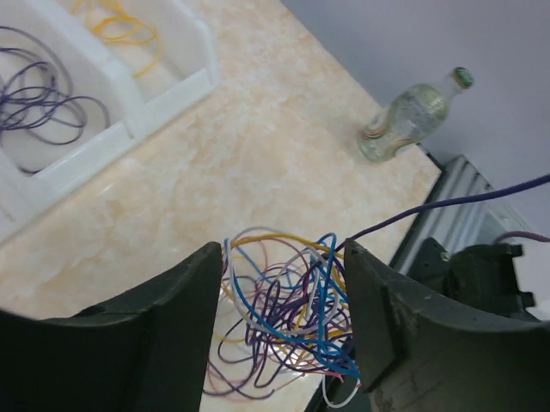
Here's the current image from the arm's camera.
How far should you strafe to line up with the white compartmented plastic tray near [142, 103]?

Left by 135 mm.

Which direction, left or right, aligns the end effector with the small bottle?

Right.

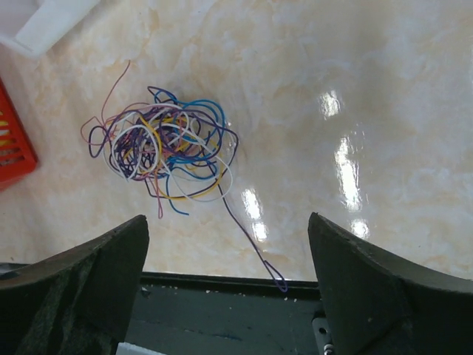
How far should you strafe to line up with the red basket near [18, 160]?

Left by 324 mm.

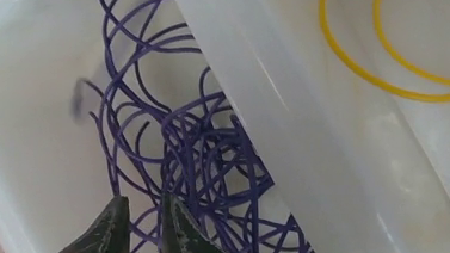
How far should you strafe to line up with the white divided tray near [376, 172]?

Right by 54 mm.

